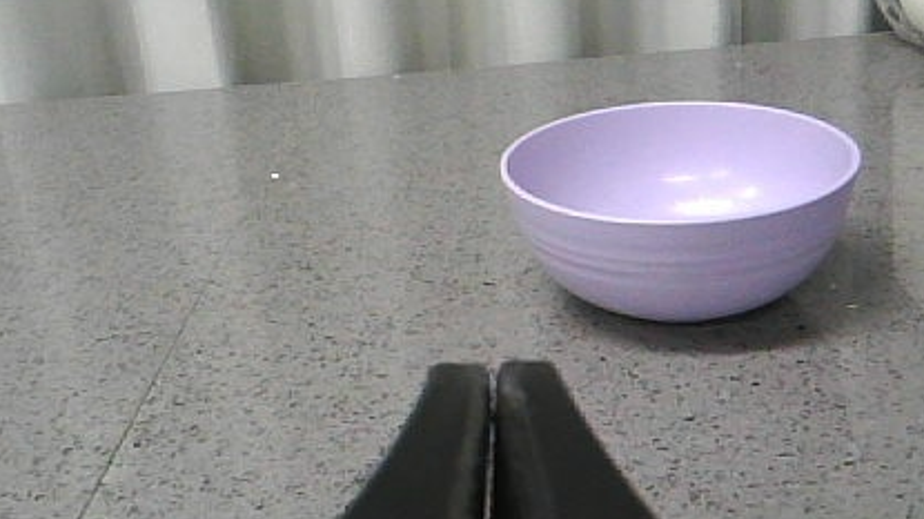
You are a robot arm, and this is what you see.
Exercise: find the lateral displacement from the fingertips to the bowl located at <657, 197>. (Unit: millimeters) 73 mm right
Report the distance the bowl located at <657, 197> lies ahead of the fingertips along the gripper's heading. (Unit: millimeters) 341 mm
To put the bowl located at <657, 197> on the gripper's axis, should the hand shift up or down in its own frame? down
